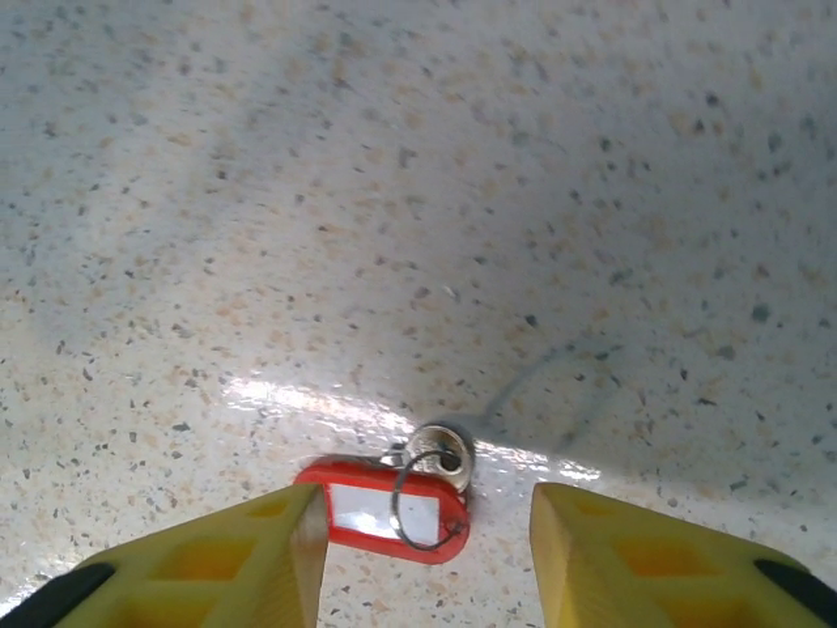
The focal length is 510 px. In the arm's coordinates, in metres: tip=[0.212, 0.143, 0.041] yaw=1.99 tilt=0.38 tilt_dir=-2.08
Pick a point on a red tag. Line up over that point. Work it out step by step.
Red tag: pixel (358, 487)
Going straight down, the gripper lands at: (459, 441)
Gap right in the picture ≈ -0.025 m
Gap up in the picture ≈ -0.014 m
Picture right, in the arm's axes = (cos(yaw), sin(yaw)) = (cos(1.99), sin(1.99)) = (-0.407, 0.913)
Picture up, in the arm's axes = (-sin(yaw), cos(yaw)) = (-0.913, -0.407)
Move = gap right * picture right + gap up * picture up = -0.025 * (-0.407, 0.913) + (-0.014) * (-0.913, -0.407) = (0.023, -0.017) m
Target = tip + move = (0.212, 0.143) + (0.023, -0.017) = (0.235, 0.126) m
Length of the move = sqrt(0.023^2 + (-0.017)^2) = 0.029 m
Lined up before the move (within 0.02 m)? 0.029 >= 0.02, so no
